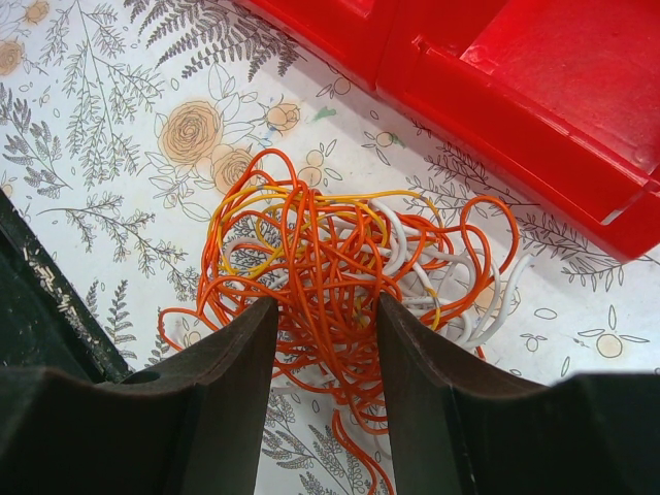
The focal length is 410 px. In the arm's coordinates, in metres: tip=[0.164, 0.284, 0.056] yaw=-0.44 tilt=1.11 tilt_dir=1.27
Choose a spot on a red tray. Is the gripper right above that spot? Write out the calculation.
Red tray: pixel (543, 87)
Spot straight below the gripper: (326, 304)
Offset right in the image: about 0.091 m
Offset up in the image: about 0.099 m
Image right, in the arm's axes = (cos(yaw), sin(yaw)) = (cos(-0.44), sin(-0.44)) = (0.905, -0.426)
Image up, in the arm's axes = (-sin(yaw), cos(yaw)) = (0.426, 0.905)
Move = offset right * image right + offset up * image up = 0.091 * (0.905, -0.426) + 0.099 * (0.426, 0.905) = (0.125, 0.051) m
New position = tip + move = (0.164, 0.284) + (0.125, 0.051) = (0.289, 0.335) m
Distance to move = sqrt(0.125^2 + 0.051^2) = 0.135 m
Lined up (within 0.02 m)? 0.135 >= 0.02, so no
